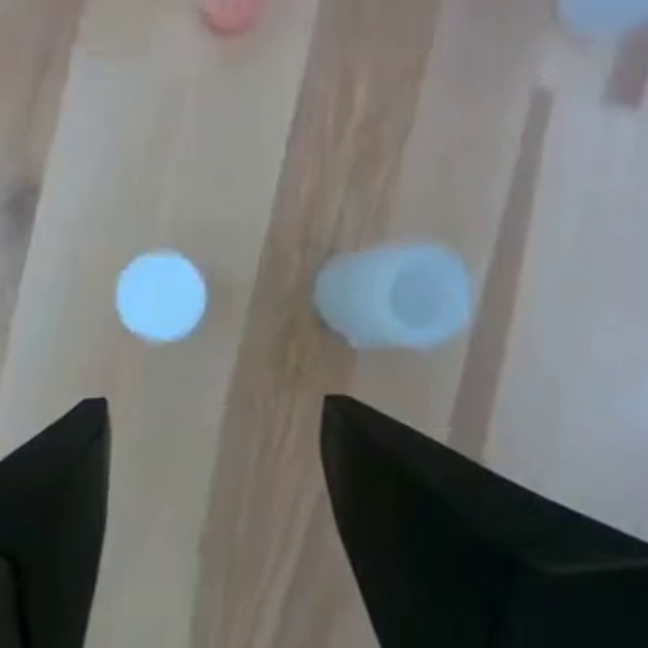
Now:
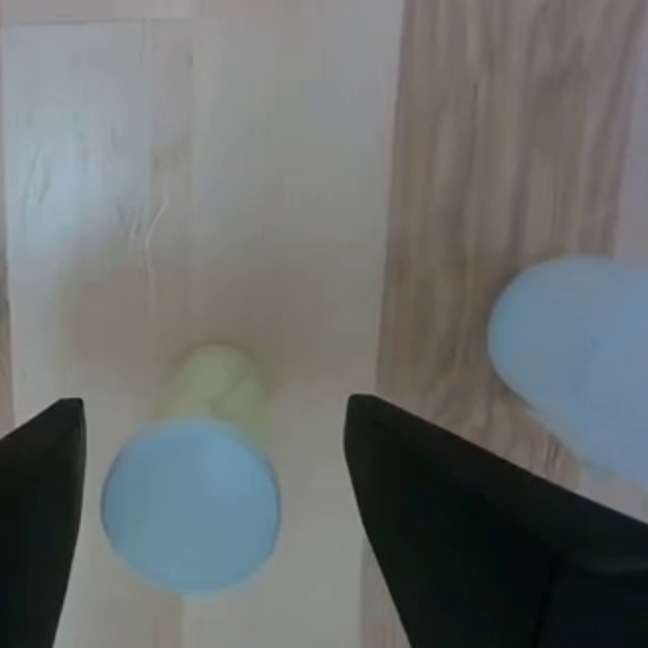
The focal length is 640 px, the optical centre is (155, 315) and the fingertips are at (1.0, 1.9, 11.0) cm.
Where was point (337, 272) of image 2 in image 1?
[239, 237]
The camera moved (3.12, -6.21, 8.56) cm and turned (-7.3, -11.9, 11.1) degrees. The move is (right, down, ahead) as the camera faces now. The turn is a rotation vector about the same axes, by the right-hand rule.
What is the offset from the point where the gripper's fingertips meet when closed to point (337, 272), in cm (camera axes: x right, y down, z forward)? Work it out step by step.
In image 1: (239, 237)
Lens distortion: small
Corrected for the turn = (239, 237) rotated by (7.3, 11.9, -11.1) degrees = (357, 117)
Disparity in y = 117 - 272 = -155 px
Pixels from centre = 117 - 315 = -198 px
Depth = (focal length × move down - pixels from centre × move ahead) / disparity = (640 × (-6.21) - (-198) × 8.56) / (-155) = (-3974.4 - (-1694.88)) / (-155) = -2279.52 / (-155) = 14.7 cm
Right of the camera = (x - centre x) × depth / focal length = (337 - 155) × 14.7 / 640 = 4.2 cm
Down from the camera = (y - centre y) × depth / focal length = (272 - 315) × 14.7 / 640 = -1.0 cm
Offset = (right, down, depth) - fingertips = (4.2, -1.0, 14.7) - (1.0, 1.9, 11.0) = (3.2, -2.9, 3.7) cm
Between the fingers? no
